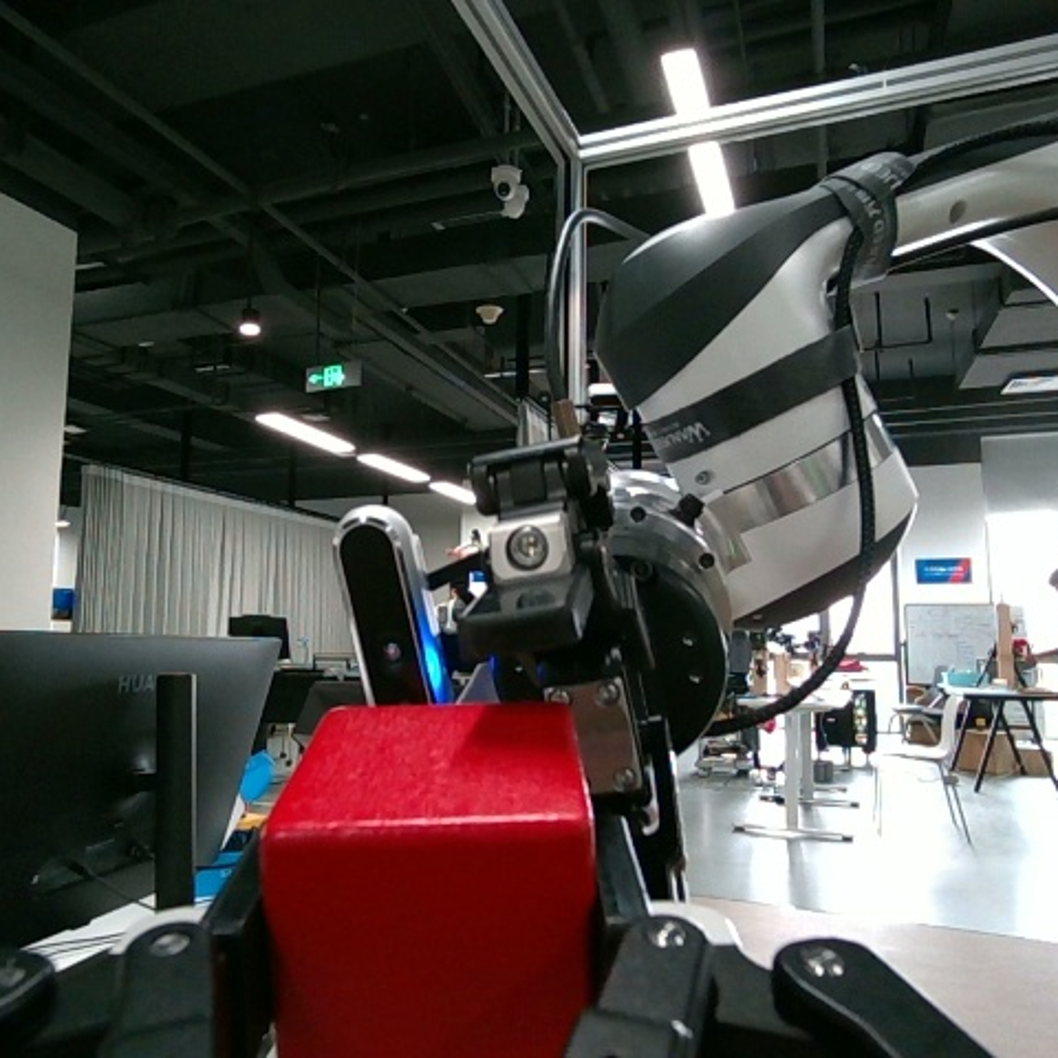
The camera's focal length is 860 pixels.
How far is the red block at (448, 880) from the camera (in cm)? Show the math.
Actual size ≈ 4.6 cm
Opposite edges: (263, 880), (594, 880)
Size in pixels = 594 - 263 = 331 px
Distance = focal length * actual size / size in pixels = 860 * 4.6 / 331 = 12.0 cm
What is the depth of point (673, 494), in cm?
34.1
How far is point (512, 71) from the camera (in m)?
1.223
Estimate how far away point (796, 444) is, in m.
0.322
